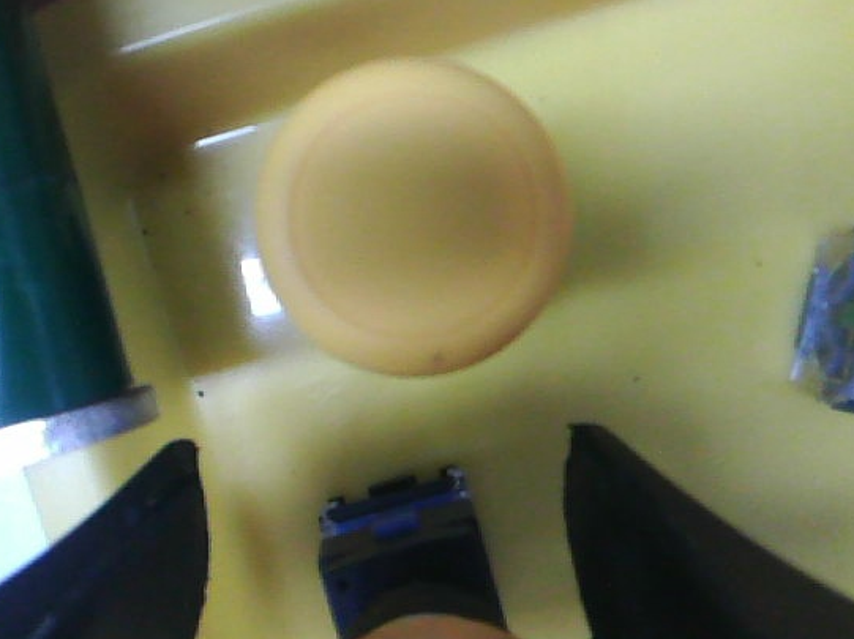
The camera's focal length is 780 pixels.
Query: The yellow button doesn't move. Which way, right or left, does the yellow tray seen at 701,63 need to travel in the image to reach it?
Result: Left.
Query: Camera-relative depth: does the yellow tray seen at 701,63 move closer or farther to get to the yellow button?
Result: Closer.
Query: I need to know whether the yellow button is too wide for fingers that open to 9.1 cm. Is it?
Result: No.
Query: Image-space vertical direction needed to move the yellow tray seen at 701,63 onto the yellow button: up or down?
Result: Down.
